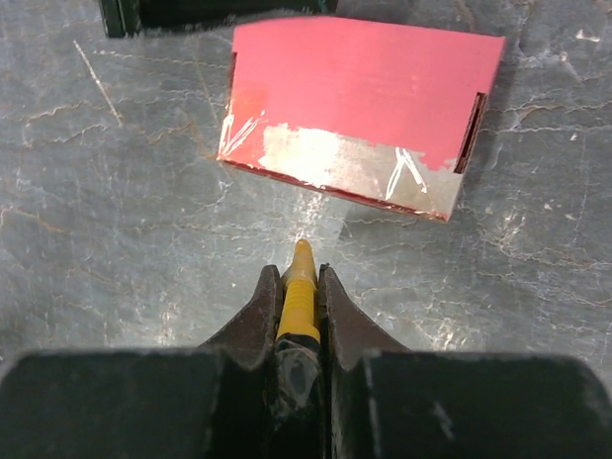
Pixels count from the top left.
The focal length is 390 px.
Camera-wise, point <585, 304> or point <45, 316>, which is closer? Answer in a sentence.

I'd say point <585, 304>.

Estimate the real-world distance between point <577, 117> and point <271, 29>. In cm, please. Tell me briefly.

14.8 cm

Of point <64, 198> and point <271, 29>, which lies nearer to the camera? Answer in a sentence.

Point <271, 29> sits closer.

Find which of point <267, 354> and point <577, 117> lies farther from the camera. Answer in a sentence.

That would be point <577, 117>.

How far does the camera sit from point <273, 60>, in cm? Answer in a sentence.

It's about 19.2 cm away.

